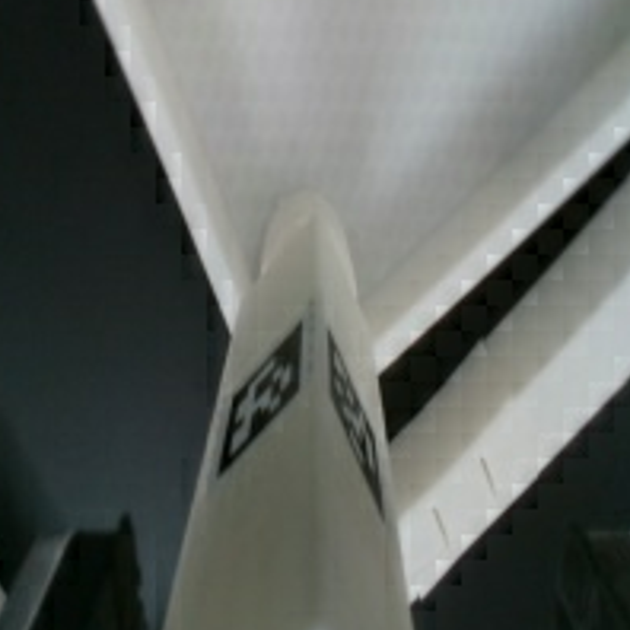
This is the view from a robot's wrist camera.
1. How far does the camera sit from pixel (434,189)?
189 millimeters.
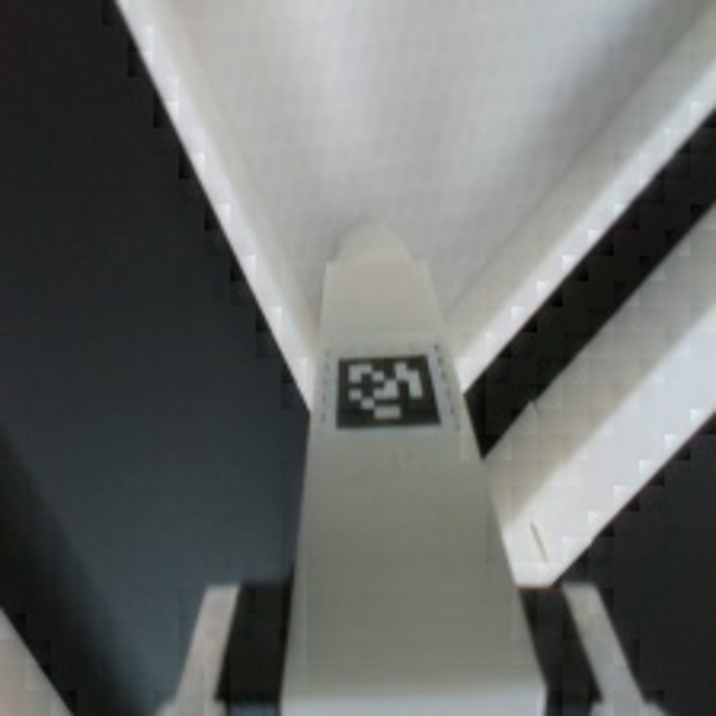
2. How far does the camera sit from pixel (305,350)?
164 millimeters.
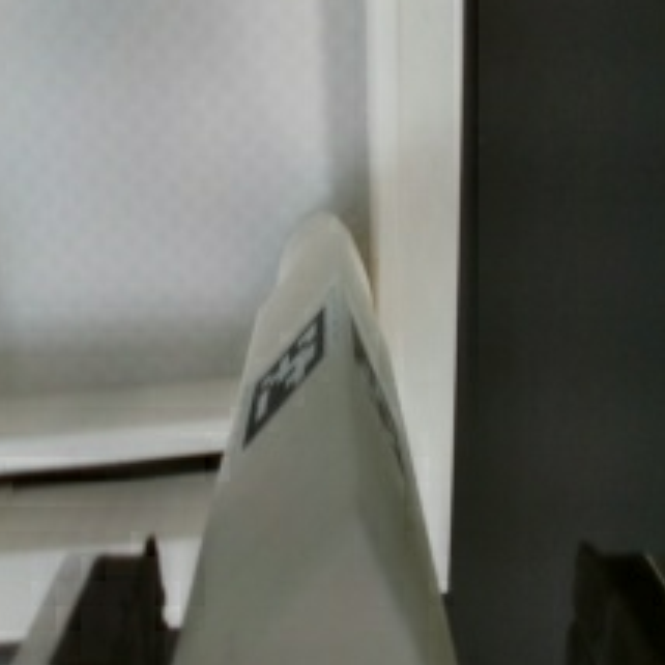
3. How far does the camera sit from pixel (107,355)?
192 millimeters.
